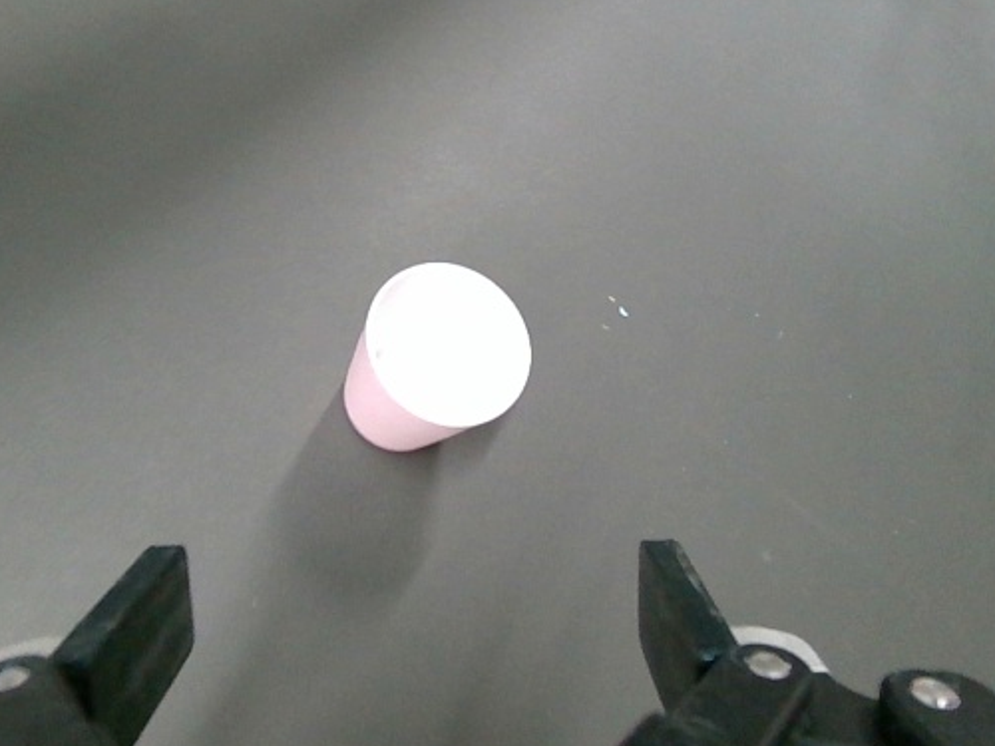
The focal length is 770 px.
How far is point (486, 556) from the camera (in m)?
0.384
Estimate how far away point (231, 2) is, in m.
0.472
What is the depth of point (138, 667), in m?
0.127
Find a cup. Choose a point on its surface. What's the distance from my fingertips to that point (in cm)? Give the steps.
Where the fingertips would meet: at (417, 594), depth ≈ 16.4 cm
Cup: at (440, 365), depth ≈ 33.0 cm
Forward = object depth - fingertip depth = 33.0 - 16.4 = 16.6 cm
Right of the fingertips ≈ 0.0 cm
Down from the fingertips ≈ -3.6 cm
Straight-line distance = sqrt(forward^2 + right^2 + down^2) = sqrt(16.6^2 + 0.0^2 + (-3.6)^2) = 17.0 cm
